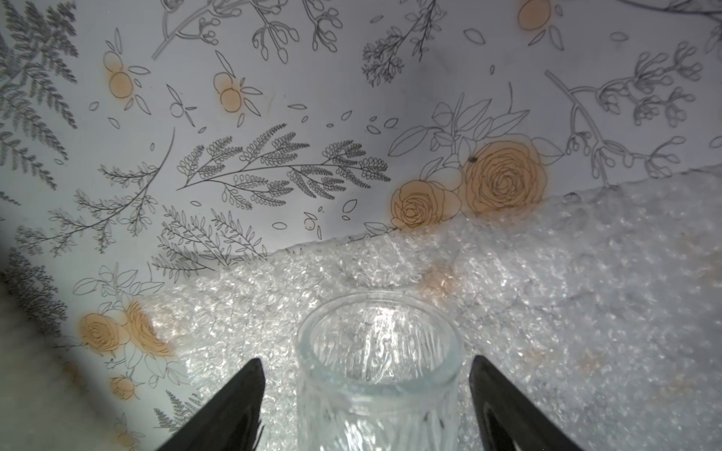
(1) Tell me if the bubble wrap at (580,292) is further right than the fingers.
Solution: Yep
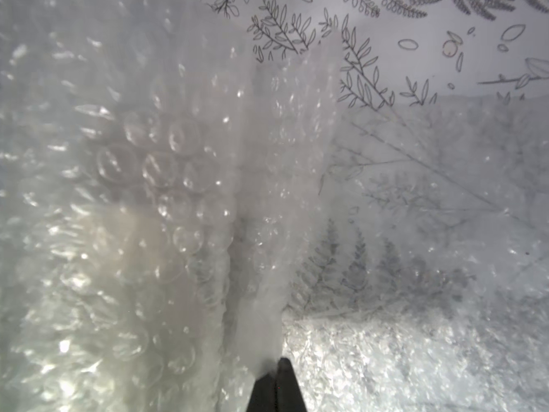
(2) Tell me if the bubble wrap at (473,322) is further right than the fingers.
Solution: Yep
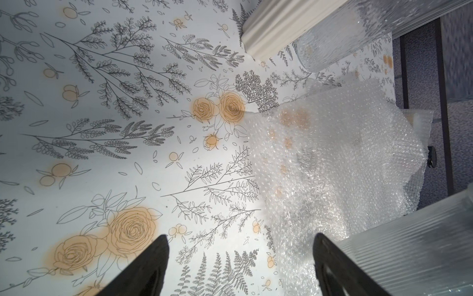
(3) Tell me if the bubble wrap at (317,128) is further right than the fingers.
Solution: Yep
